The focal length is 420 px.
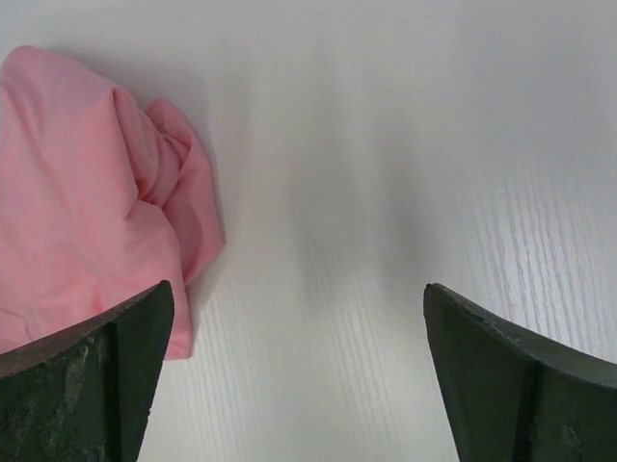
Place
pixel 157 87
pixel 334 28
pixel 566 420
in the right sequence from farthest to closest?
pixel 157 87 > pixel 334 28 > pixel 566 420

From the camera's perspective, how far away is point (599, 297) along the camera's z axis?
0.698 ft

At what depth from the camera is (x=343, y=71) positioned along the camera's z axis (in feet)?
0.807

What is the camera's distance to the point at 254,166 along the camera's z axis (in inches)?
10.29

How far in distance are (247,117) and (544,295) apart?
0.199 metres

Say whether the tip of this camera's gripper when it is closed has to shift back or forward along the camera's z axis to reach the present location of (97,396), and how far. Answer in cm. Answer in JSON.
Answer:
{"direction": "back", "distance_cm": 5.6}

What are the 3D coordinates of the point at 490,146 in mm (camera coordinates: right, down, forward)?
(99, -46, 226)

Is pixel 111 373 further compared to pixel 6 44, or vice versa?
pixel 6 44

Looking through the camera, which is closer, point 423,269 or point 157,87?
point 423,269

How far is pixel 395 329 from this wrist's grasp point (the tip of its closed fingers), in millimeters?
112

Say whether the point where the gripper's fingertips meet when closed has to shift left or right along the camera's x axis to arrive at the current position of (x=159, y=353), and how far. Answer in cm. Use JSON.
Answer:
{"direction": "left", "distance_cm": 4.4}

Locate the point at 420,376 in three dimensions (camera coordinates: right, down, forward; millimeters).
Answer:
(64, 84, 237)

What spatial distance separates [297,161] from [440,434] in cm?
18.0

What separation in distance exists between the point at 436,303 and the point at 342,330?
0.122m

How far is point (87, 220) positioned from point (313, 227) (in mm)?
128

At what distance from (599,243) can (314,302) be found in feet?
0.512

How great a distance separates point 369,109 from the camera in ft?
0.795

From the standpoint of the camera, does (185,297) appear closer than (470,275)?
No

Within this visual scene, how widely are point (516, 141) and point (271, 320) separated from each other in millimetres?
174

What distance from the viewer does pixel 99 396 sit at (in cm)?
9.4

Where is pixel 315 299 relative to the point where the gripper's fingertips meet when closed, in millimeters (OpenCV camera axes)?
(8, 20, 103)

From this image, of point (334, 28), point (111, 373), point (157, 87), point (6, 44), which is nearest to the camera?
point (111, 373)

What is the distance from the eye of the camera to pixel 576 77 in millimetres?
215

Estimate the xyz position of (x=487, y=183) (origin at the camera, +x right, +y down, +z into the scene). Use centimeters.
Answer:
(9.7, -2.6, 22.6)

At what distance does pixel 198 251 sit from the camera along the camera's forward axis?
0.261 meters

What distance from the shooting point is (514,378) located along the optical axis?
8.5 cm

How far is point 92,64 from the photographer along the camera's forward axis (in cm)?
29.2
